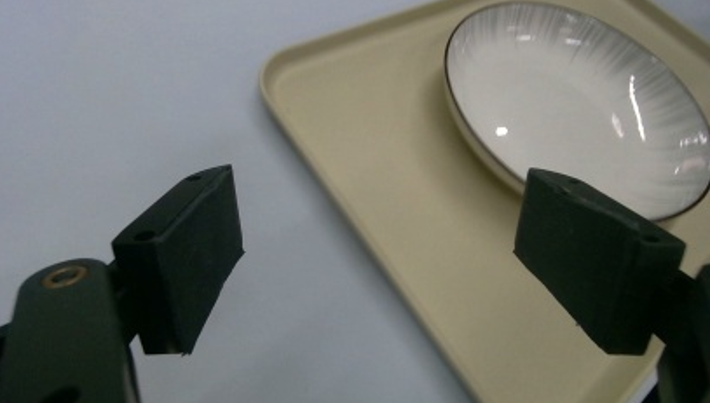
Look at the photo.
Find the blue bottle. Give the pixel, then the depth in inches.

not visible

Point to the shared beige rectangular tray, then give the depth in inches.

[395, 225], 8.3 in

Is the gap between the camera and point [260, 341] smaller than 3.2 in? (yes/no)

no

